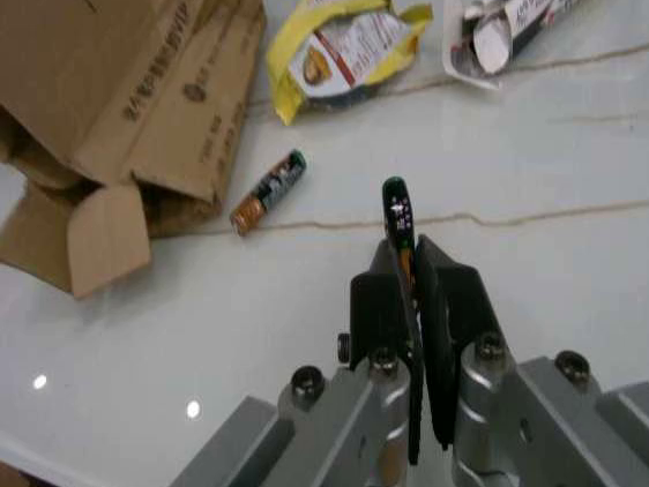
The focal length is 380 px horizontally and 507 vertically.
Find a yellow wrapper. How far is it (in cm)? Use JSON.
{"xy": [341, 40], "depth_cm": 20.8}
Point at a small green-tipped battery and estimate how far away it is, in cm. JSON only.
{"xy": [398, 222], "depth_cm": 13.8}
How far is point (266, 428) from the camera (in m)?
0.07
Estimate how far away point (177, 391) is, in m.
0.13
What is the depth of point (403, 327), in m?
0.10
